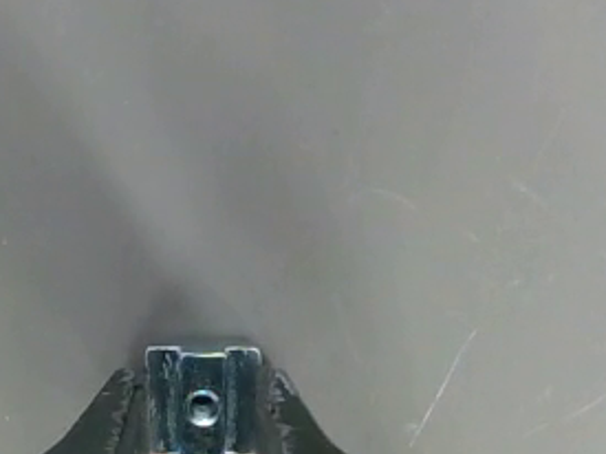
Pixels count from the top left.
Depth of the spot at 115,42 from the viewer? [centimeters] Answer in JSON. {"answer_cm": 13.4}
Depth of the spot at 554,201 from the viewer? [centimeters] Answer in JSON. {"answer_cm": 14.6}
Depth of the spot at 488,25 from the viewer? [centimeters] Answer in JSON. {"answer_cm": 13.9}
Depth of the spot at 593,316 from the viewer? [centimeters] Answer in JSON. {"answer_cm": 15.1}
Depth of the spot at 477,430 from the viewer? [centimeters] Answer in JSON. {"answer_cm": 15.3}
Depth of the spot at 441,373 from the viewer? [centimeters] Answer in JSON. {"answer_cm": 15.0}
